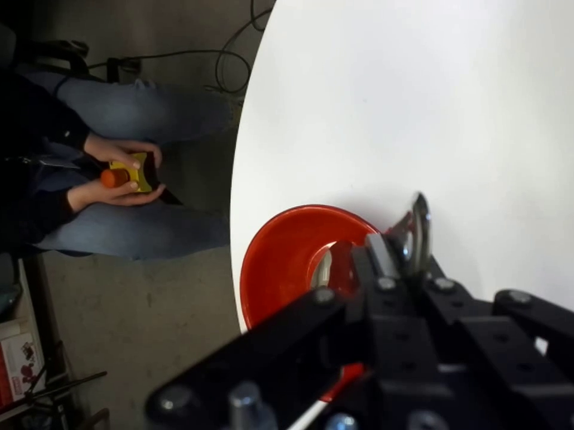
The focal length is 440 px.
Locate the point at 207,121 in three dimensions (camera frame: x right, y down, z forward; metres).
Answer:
(-0.186, -0.221, 1.045)

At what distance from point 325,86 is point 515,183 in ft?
0.596

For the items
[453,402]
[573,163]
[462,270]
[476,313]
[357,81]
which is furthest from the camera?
[357,81]

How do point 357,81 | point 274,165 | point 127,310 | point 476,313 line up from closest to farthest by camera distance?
point 476,313, point 357,81, point 274,165, point 127,310

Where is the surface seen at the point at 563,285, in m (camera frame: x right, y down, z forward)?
(0.201, 0.051, 0.311)

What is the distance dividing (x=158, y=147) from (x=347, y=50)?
0.636 m

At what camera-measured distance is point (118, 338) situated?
174.9 centimetres

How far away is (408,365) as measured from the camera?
8.7 cm

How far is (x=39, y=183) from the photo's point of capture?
98.2 centimetres

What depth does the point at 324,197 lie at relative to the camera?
0.411 metres

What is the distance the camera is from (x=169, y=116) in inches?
36.92

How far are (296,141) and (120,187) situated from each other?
560 mm

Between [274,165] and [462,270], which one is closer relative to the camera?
[462,270]

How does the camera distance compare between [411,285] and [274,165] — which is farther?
[274,165]

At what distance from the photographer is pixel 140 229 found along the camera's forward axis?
0.933 meters

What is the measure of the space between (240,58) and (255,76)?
3.031 feet

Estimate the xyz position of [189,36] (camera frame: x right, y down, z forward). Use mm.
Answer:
(-306, -563, 1395)

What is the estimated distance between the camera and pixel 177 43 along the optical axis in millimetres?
1423

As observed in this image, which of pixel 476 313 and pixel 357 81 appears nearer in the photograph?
pixel 476 313

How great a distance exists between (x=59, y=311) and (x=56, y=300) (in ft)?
0.160

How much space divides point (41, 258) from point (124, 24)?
3.565ft

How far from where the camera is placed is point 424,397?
0.075 metres

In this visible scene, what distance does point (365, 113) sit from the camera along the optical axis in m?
0.379
